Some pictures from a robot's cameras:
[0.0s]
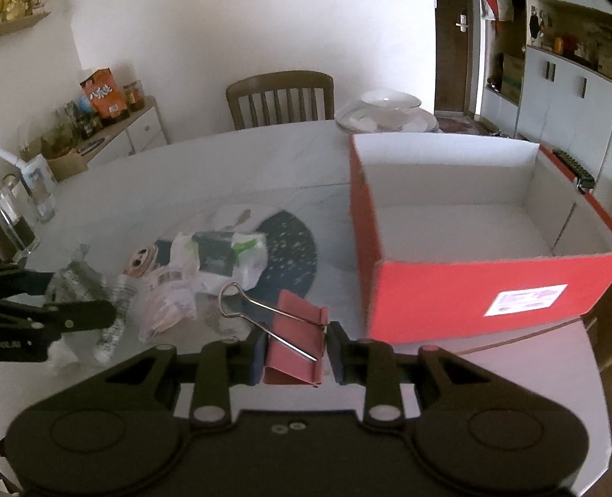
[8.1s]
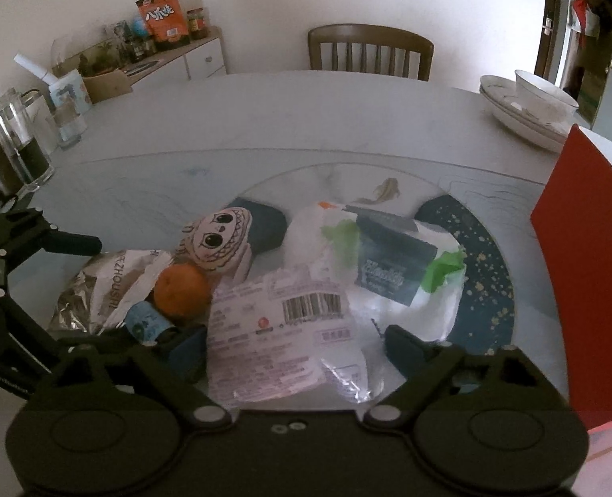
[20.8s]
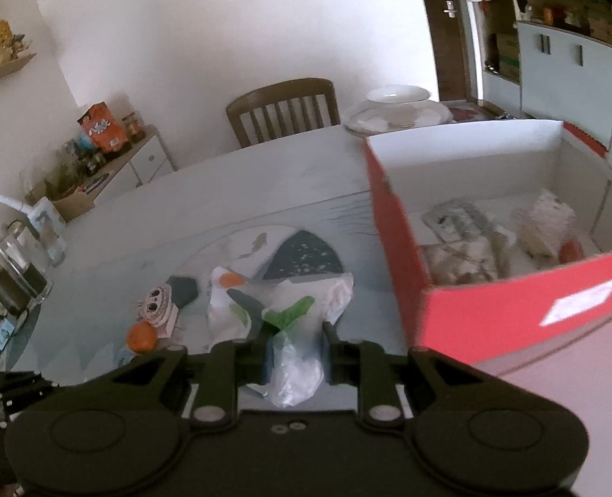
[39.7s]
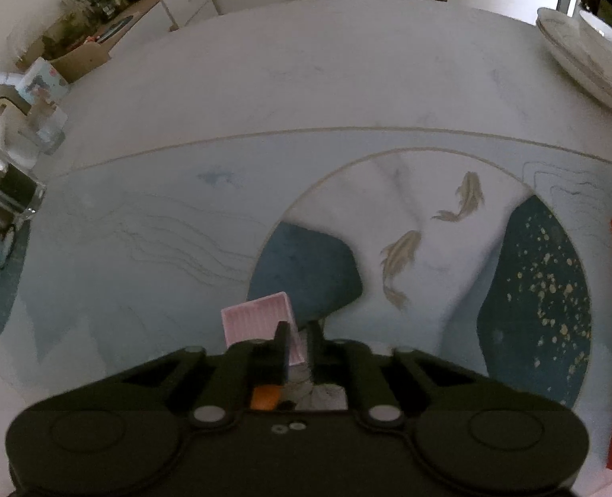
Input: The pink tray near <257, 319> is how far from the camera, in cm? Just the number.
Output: 15.2
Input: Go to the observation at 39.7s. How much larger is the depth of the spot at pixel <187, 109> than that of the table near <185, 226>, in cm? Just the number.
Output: 5.9
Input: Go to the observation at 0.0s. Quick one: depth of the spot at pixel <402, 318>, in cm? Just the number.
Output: 21.9
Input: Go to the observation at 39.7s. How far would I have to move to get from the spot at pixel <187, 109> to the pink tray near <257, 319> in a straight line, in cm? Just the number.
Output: 24.7
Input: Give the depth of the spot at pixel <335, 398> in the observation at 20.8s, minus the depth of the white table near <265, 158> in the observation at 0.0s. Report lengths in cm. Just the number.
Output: -32.9
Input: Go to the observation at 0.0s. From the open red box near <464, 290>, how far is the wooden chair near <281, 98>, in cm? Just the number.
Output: 121.1
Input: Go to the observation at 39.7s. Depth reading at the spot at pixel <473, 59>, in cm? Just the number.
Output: 23.7
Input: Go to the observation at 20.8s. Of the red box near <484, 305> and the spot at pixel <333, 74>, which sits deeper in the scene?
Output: spot at pixel <333, 74>
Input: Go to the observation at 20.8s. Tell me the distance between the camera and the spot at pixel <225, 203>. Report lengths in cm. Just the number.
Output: 48.7
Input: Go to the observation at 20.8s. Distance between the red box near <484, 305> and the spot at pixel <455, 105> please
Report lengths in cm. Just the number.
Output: 313.3
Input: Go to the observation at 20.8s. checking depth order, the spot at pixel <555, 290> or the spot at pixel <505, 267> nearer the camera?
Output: spot at pixel <555, 290>
